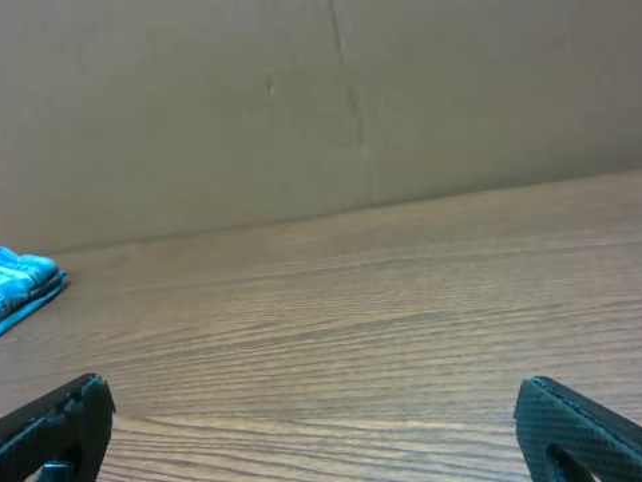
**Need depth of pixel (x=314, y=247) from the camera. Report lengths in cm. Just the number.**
57.8

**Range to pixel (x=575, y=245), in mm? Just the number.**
432

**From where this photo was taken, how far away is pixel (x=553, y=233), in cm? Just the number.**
46.2

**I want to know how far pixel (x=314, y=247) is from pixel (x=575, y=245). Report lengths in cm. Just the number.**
29.9

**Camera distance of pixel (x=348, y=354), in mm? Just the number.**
379

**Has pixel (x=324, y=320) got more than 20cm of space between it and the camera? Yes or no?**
Yes.

